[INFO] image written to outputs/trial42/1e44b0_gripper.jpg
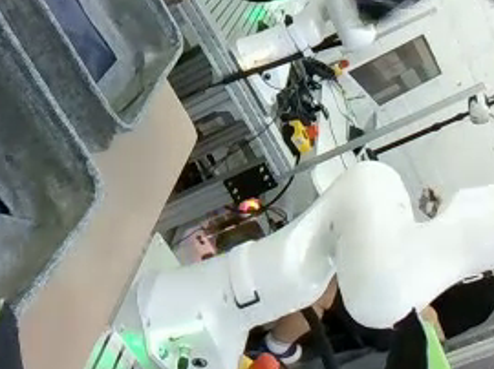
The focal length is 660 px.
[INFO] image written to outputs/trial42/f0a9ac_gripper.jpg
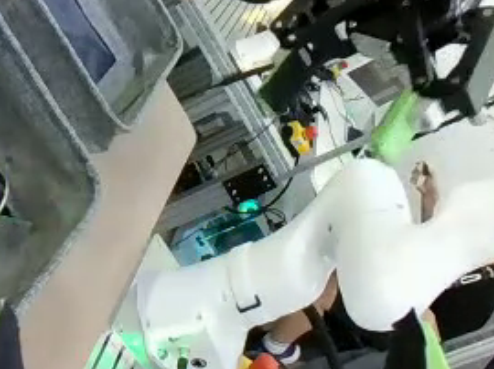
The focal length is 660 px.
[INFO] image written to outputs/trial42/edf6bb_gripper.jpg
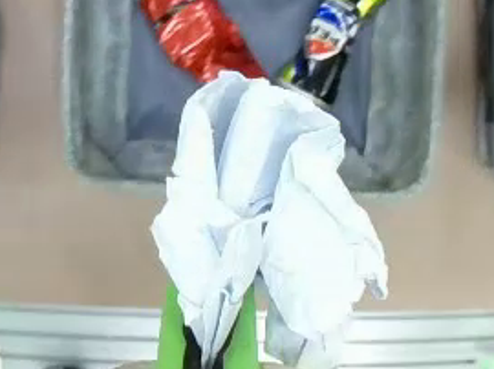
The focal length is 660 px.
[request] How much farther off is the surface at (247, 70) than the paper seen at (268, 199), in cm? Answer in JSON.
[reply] {"answer_cm": 39}
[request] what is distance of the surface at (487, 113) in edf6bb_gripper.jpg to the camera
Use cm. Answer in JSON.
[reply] {"answer_cm": 57}
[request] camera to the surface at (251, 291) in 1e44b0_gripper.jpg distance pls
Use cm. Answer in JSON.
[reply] {"answer_cm": 87}
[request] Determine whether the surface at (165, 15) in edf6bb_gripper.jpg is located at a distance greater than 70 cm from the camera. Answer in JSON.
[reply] {"answer": false}
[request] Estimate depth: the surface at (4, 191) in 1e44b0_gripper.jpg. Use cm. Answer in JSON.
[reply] {"answer_cm": 53}
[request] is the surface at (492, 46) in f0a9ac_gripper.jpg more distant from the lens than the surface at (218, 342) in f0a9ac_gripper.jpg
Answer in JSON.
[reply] {"answer": false}
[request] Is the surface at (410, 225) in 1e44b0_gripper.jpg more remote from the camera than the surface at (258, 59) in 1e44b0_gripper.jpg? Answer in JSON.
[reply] {"answer": false}
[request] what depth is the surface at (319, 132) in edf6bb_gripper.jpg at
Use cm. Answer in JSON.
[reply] {"answer_cm": 14}
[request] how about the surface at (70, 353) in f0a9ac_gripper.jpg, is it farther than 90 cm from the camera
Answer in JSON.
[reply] {"answer": false}
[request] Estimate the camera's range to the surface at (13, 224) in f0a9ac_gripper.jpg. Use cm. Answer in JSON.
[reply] {"answer_cm": 53}
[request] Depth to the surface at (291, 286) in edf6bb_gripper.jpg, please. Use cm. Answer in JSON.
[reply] {"answer_cm": 14}
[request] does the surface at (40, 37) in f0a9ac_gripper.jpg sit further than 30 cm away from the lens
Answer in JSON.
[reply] {"answer": true}
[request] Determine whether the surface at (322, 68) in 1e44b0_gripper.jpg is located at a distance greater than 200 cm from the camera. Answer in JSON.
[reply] {"answer": true}
